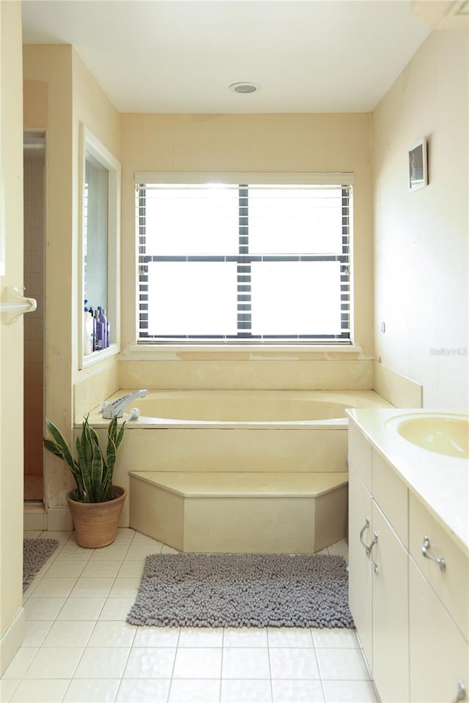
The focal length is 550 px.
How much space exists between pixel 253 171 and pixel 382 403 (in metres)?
1.77

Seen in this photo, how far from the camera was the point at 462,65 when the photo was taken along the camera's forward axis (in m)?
2.20

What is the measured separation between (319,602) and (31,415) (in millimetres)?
2417

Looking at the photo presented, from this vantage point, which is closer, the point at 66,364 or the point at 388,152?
the point at 66,364

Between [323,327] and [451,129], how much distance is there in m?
1.76

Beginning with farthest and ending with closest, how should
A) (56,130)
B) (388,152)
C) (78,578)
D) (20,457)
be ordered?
(388,152)
(56,130)
(78,578)
(20,457)

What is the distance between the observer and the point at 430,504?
3.41 feet

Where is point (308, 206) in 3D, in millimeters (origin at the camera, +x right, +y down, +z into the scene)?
(520, -1017, 3848)

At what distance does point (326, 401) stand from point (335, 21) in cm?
208

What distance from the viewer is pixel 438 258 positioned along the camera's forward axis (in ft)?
8.26

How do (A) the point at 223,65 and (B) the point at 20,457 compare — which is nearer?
(B) the point at 20,457

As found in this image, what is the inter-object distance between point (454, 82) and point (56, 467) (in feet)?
8.49

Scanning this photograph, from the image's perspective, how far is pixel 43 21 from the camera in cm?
255

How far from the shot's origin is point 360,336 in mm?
3807

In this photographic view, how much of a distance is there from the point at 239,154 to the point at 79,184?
1.28 metres

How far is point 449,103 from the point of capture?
92.0 inches

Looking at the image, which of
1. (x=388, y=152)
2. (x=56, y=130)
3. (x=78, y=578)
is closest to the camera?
(x=78, y=578)

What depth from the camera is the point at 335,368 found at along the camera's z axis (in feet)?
12.4

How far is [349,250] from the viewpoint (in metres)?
3.84

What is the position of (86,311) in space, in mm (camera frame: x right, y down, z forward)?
(-864, -234, 3221)

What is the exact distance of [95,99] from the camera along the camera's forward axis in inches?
126

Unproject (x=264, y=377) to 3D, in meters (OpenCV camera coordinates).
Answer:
(0.21, 0.18, 3.80)

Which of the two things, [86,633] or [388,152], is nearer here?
[86,633]
